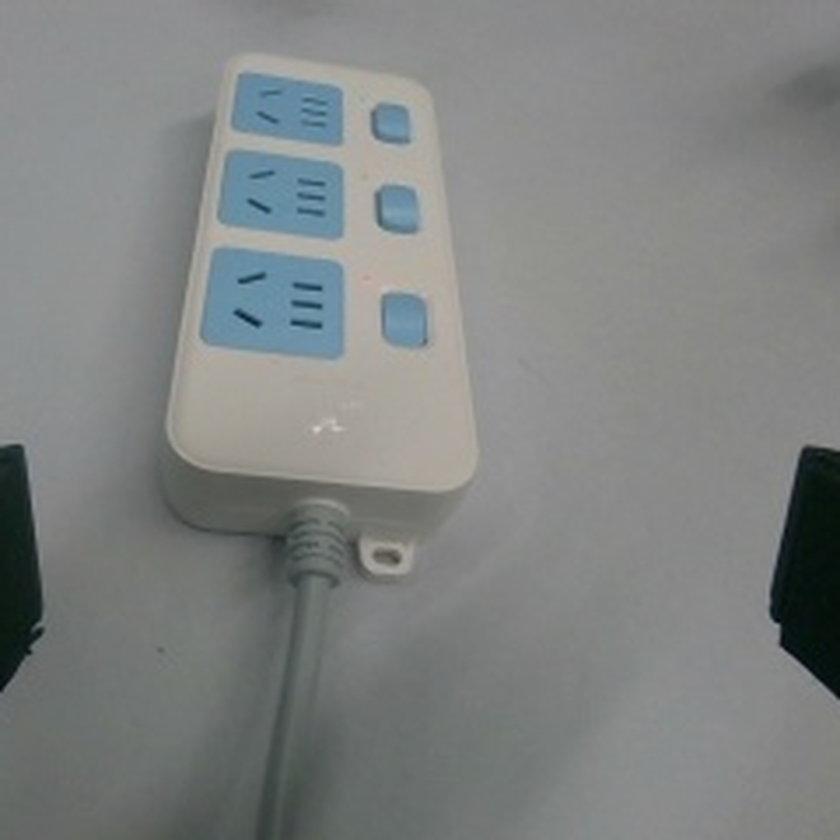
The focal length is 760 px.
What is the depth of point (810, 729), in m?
0.182
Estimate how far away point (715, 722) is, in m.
0.179
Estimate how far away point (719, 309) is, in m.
0.265
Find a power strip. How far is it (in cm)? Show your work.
Pixel: (316, 414)
Endpoints: (186, 294), (459, 338)
Apparent size = √((459 − 186)² + (338 − 294)²) = 277 px
Physical size ≈ 7.1 cm
Distance from the camera = focal length × physical size / apparent size = 760 × 7.1 / 277 = 19.5 cm
